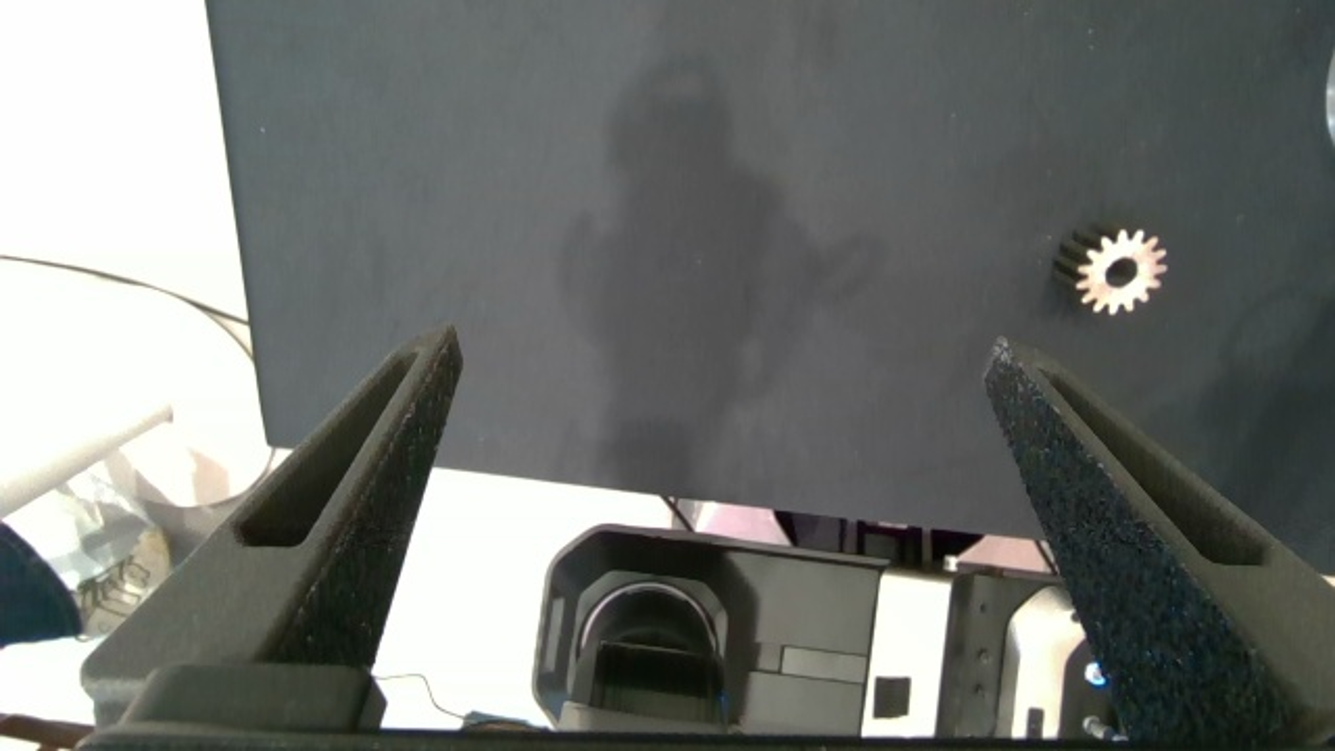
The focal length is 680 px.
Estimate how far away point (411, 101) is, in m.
0.332
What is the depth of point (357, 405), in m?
0.098
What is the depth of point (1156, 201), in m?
0.338
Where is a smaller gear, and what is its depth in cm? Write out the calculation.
Position in the image: (1110, 268)
Opposite edges: (1109, 232), (1109, 313)
Apparent size = 313 − 232 = 81 px
Real size ≈ 4.0 cm
Distance = focal length × real size ÷ apparent size = 680 × 4.0 ÷ 81 = 33.6 cm
